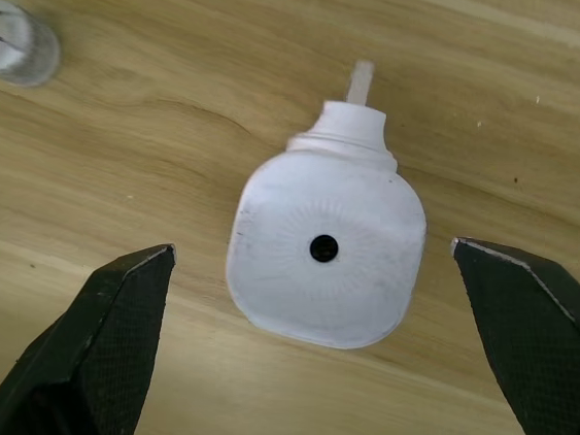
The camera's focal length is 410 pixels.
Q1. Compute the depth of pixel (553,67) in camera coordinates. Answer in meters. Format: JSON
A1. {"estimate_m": 0.147}

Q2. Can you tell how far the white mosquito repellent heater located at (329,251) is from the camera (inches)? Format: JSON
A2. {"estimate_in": 4.1}

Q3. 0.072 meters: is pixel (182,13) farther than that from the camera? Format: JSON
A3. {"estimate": true}

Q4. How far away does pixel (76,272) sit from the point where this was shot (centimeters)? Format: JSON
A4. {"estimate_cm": 15.6}

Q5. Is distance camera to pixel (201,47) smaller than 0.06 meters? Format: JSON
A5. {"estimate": false}

